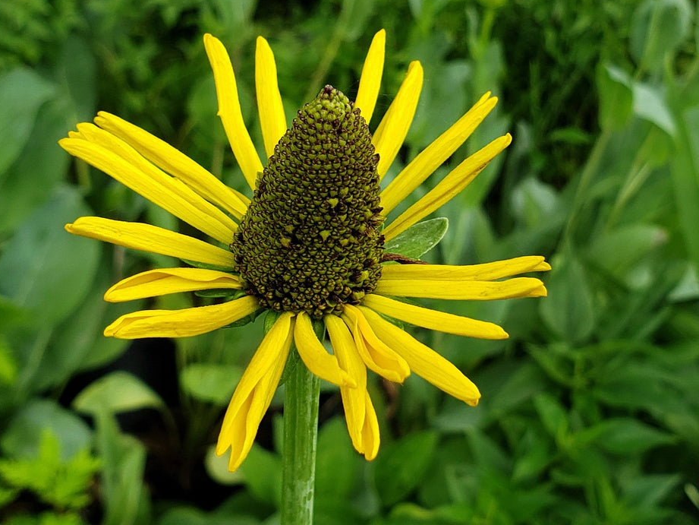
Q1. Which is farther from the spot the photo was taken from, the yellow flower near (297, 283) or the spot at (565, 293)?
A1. the spot at (565, 293)

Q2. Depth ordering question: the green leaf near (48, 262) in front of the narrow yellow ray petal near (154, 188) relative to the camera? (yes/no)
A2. no

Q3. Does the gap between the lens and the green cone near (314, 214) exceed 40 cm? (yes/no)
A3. no

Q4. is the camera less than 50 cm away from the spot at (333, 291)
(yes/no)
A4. yes

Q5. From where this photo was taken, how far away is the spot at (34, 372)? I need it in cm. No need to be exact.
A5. about 41 cm

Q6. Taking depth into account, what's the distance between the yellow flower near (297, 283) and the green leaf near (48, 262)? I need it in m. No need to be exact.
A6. about 0.22 m

